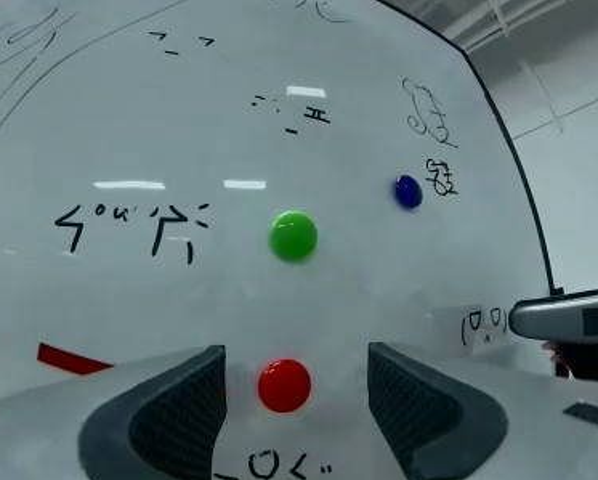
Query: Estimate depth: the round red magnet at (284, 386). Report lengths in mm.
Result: Approximately 127 millimetres.
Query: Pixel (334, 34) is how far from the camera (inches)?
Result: Approximately 9.4 inches.
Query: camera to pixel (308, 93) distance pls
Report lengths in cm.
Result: Approximately 19.3 centimetres.
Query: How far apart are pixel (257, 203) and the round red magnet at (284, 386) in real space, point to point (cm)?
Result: Approximately 11.1 centimetres.
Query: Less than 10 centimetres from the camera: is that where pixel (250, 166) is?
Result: No.
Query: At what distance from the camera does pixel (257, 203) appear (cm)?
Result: Approximately 15.1 centimetres.
